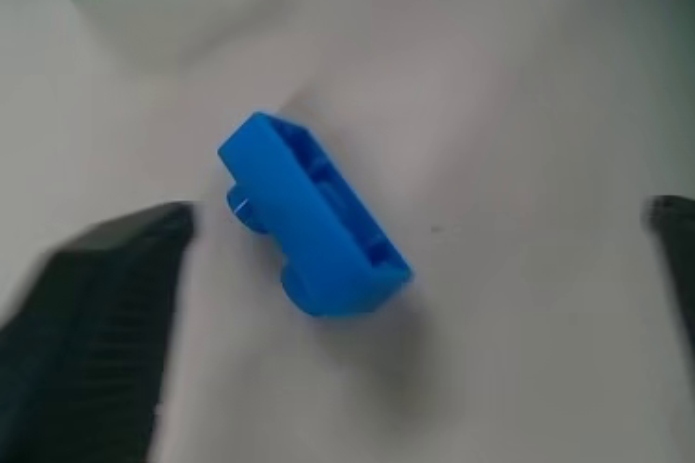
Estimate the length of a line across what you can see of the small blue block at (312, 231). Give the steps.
Real size ≈ 3.4 cm
Endpoints: (237, 130), (371, 311)
Apparent size = √((371 - 237)² + (311 - 130)²) = 225 px
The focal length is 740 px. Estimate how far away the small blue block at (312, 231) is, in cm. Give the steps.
Depth = focal length · real size / apparent size = 740 · 3.4 / 225 = 11.2 cm
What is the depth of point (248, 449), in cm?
10.4
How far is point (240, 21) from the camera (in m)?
0.145
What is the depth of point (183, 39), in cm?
14.3
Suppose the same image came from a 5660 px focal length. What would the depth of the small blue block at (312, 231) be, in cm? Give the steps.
Depth = focal length · real size / apparent size = 5660 · 3.4 / 225 = 85.5 cm
